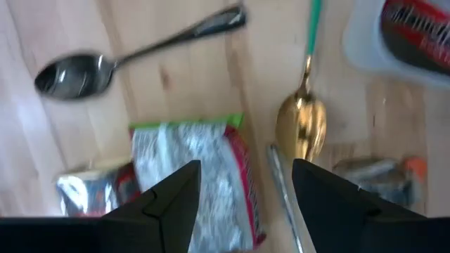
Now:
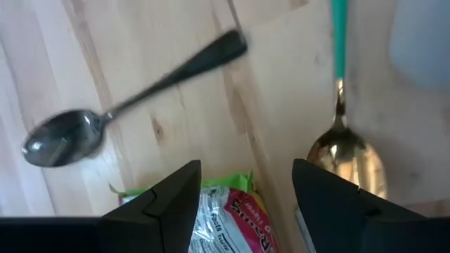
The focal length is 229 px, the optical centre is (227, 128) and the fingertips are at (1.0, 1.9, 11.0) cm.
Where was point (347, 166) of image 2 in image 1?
[305, 116]
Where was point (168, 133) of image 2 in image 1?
[173, 82]
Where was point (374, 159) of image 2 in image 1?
[322, 112]
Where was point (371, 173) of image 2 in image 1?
[319, 121]
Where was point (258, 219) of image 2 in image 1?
[242, 150]
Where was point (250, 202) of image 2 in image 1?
[237, 139]
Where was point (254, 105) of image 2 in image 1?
[246, 67]
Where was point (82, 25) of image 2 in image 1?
out of view
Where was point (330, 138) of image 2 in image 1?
[297, 96]
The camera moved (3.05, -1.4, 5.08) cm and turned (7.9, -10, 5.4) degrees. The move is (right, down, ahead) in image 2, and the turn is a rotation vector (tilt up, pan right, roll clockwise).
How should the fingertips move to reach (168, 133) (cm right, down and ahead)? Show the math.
Match in image 1: (173, 82)
Lens distortion: small
Corrected for the turn = (173, 82) rotated by (-7.9, 10, -5.4) degrees = (212, 118)
Disparity in x = 212 - 168 = 44 px
Pixels from centre = 212 - 227 = -15 px
Depth = (focal length * move right - pixels from centre * move ahead) / disparity = (229 * 3.05 - (-15) * 5.08) / 44 = (698.45 - (-76.2)) / 44 = 774.65 / 44 = 17.6 cm
Right of the camera = (x - centre x) * depth / focal length = (168 - 227) * 17.6 / 229 = -4.5 cm
Down from the camera = (y - centre y) * depth / focal length = (133 - 128) * 17.6 / 229 = 0.4 cm
From the fingertips = (right, down, depth) - fingertips = (-4.5, 0.4, 17.6) - (1.0, 1.9, 11.0) = (-5.5, -1.5, 6.6) cm
Between the fingers? no
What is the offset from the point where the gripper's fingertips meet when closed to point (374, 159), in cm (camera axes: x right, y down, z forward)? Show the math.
Match in image 1: (322, 112)
Lens distortion: small
Corrected for the turn = (322, 112) rotated by (-7.9, 10, -5.4) degrees = (372, 132)
Disparity in y = 132 - 159 = -27 px
Pixels from centre = 132 - 128 = 4 px
Depth = (focal length * move down - pixels from centre * move ahead) / disparity = (229 * (-1.4) - 4 * 5.08) / (-27) = (-320.6 - 20.32) / (-27) = -340.92 / (-27) = 12.6 cm
Right of the camera = (x - centre x) * depth / focal length = (374 - 227) * 12.6 / 229 = 8.1 cm
Down from the camera = (y - centre y) * depth / focal length = (159 - 128) * 12.6 / 229 = 1.7 cm
From the fingertips = (right, down, depth) - fingertips = (8.1, 1.7, 12.6) - (1.0, 1.9, 11.0) = (7.1, -0.2, 1.6) cm
Between the fingers? no
